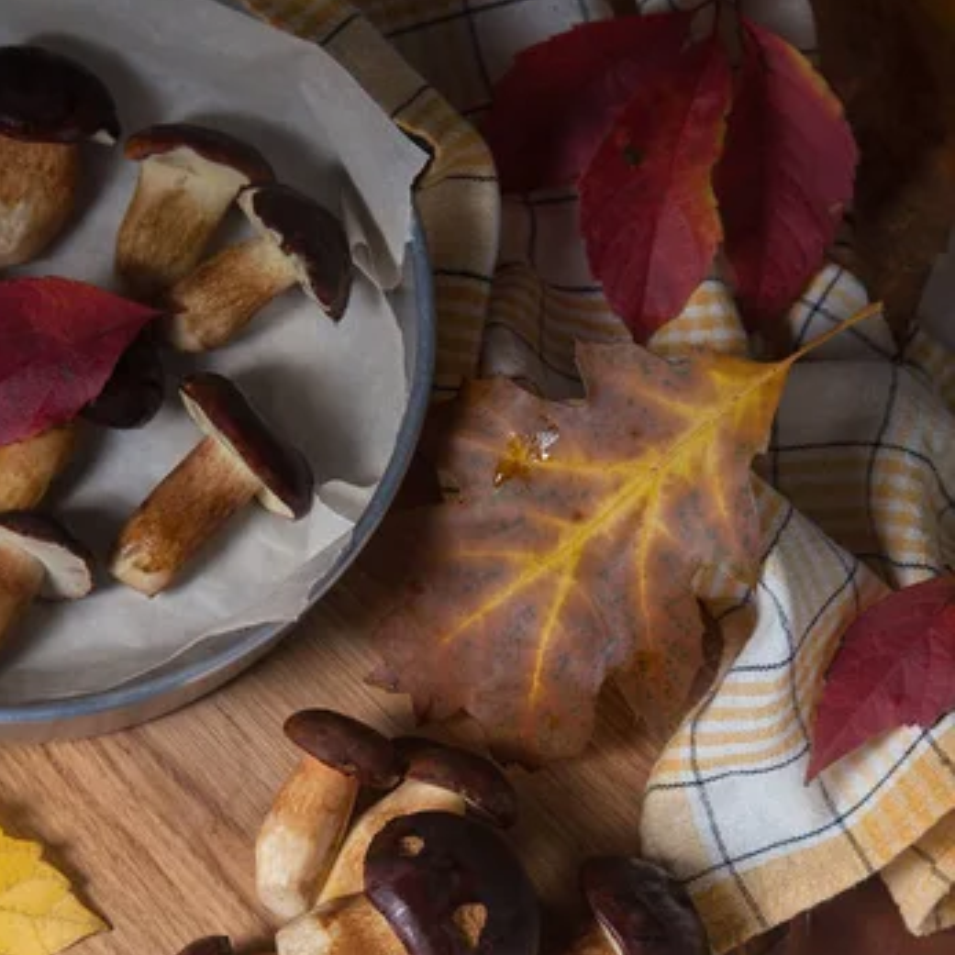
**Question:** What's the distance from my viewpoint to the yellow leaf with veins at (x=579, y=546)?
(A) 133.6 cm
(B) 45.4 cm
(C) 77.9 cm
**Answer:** C

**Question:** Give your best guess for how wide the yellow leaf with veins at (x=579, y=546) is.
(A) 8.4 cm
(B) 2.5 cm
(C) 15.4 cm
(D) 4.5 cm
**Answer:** A

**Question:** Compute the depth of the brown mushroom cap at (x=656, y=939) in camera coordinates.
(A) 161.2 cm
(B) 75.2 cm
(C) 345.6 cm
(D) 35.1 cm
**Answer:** B

